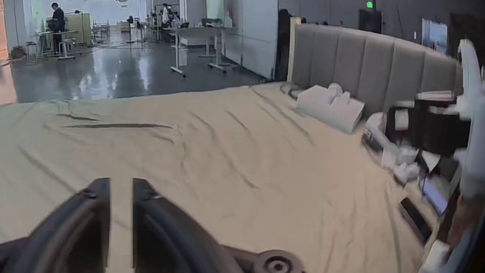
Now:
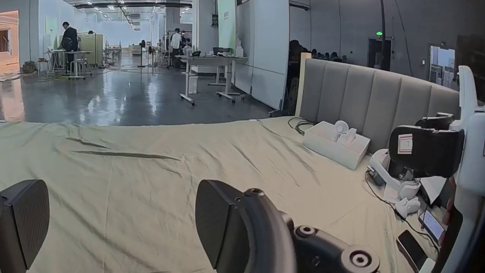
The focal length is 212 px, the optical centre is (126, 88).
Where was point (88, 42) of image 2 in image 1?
[75, 21]
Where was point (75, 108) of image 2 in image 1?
[67, 87]
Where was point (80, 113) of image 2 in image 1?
[72, 91]
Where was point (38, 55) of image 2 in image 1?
[26, 39]
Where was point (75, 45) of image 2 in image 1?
[62, 26]
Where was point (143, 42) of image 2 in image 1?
[131, 18]
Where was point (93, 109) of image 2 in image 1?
[85, 87]
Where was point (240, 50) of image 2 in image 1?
[229, 21]
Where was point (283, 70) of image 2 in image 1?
[273, 39]
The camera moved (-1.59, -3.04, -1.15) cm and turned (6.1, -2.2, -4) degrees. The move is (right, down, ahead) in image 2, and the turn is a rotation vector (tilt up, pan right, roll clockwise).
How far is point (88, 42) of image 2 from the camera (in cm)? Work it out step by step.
Match in image 1: (75, 21)
Lens distortion: small
Without the rotation = (75, 21) rotated by (-6.1, 2.2, 4) degrees = (89, 43)
Shift in x = 89 - 88 = 1 px, too small to triangulate
Depth ~ 670.9 cm
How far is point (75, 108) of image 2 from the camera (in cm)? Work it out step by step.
Match in image 1: (67, 87)
Lens distortion: small
Without the rotation = (67, 87) rotated by (-6.1, 2.2, 4) degrees = (75, 106)
Shift in y = 106 - 108 = -2 px, too small to triangulate
Depth ~ 312.5 cm
